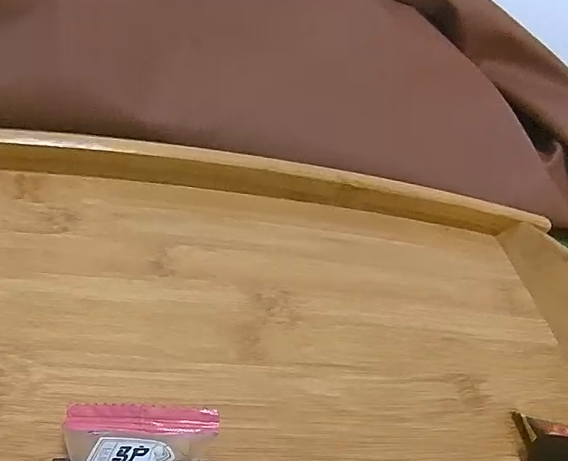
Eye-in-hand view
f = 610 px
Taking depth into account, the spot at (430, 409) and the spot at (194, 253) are 117 mm apart.
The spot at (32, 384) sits 178 mm from the camera.
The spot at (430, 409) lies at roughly 229 mm from the camera.
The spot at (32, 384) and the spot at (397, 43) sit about 357 mm from each other.
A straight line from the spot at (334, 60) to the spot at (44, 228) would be 221 mm long.
